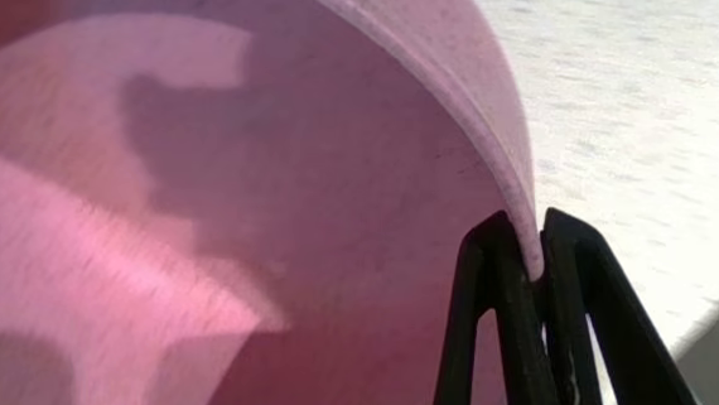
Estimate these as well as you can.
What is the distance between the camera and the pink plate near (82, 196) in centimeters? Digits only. 18.5
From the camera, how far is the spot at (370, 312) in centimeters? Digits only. 18.2
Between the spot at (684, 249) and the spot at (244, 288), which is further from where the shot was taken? spot at (684, 249)
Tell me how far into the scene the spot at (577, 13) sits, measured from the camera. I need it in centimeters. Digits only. 35.4
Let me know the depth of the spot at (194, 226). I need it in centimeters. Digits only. 19.3
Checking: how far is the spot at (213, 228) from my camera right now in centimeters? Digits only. 19.3
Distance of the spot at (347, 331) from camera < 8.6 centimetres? No.
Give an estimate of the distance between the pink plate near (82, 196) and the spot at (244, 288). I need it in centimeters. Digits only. 3.9
